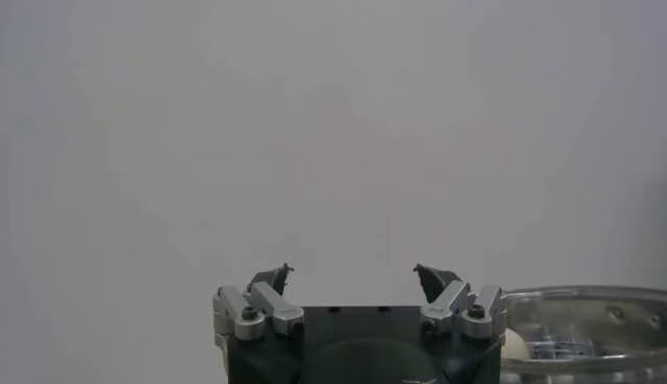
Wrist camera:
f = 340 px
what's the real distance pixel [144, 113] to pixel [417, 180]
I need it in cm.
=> 50cm
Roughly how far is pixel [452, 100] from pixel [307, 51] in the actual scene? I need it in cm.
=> 30cm
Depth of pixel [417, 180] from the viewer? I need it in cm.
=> 66cm
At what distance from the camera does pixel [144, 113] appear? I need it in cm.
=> 58cm
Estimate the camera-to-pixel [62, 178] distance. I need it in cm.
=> 56cm
